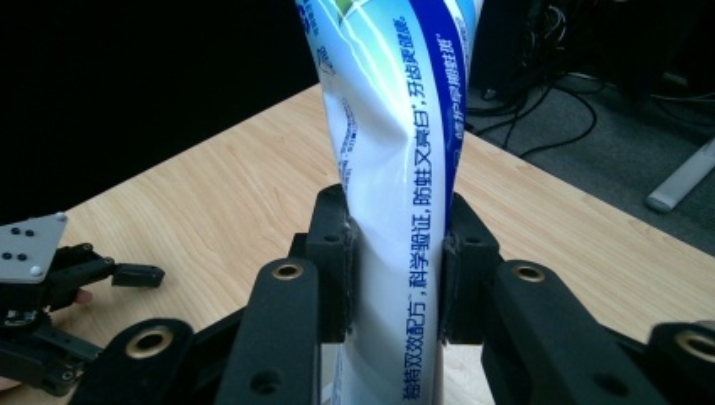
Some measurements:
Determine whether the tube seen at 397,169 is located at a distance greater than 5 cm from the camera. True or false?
True
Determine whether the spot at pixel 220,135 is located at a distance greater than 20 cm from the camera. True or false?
True
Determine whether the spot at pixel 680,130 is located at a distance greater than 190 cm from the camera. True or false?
False
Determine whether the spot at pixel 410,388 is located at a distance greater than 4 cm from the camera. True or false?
True
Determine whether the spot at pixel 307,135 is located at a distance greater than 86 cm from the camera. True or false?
False
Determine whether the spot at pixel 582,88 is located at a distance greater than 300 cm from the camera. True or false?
False
